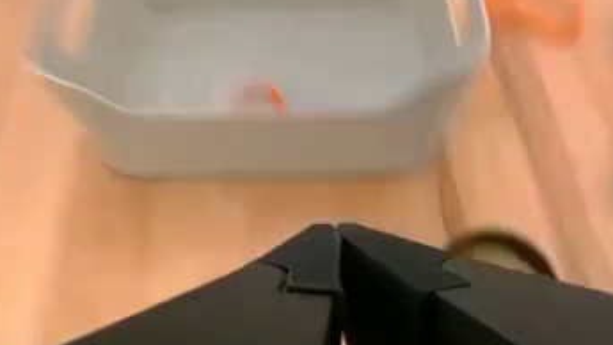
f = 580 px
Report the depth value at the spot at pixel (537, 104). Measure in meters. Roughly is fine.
0.32 m.
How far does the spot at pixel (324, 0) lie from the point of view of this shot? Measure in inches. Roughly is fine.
Depth: 14 in.
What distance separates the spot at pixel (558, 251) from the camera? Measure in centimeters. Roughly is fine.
The camera is 27 cm from the spot at pixel (558, 251).
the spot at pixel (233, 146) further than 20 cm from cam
Yes.
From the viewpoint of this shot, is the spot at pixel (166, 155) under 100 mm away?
No.
